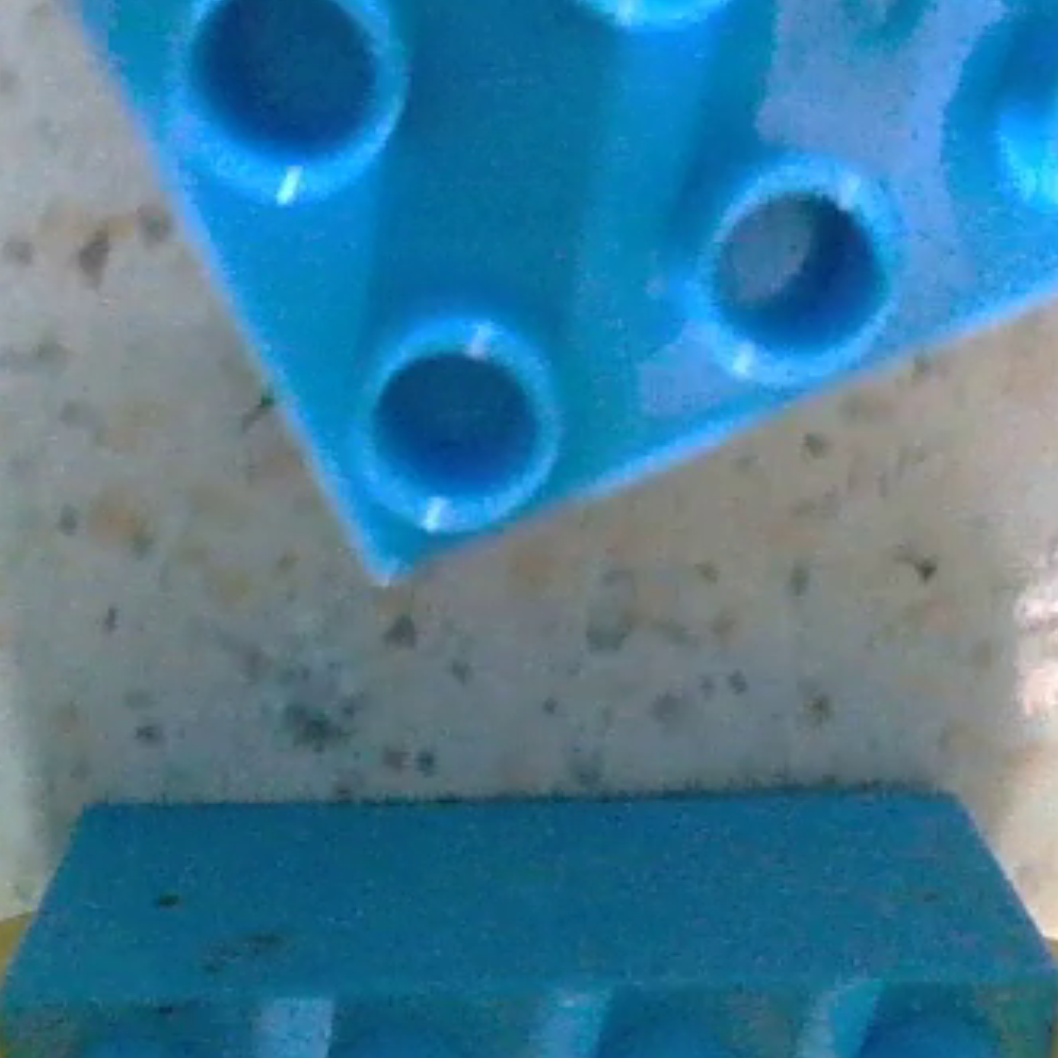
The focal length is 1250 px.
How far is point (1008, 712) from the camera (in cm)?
9.1
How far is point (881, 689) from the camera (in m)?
0.089
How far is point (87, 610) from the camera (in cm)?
8.3
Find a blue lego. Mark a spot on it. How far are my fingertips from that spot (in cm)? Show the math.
Where the fingertips would meet: pixel (532, 1002), depth ~ 9.3 cm
Blue lego: pixel (626, 1056), depth ~ 7.0 cm
Forward = object depth - fingertip depth = 7.0 - 9.3 = -2.3 cm
Right of the fingertips ~ 0.5 cm
Down from the fingertips ~ -0.5 cm
Straight-line distance = sqrt(forward**2 + right**2 + down**2) = sqrt((-2.3)**2 + 0.5**2 + (-0.5)**2) = 2.4 cm
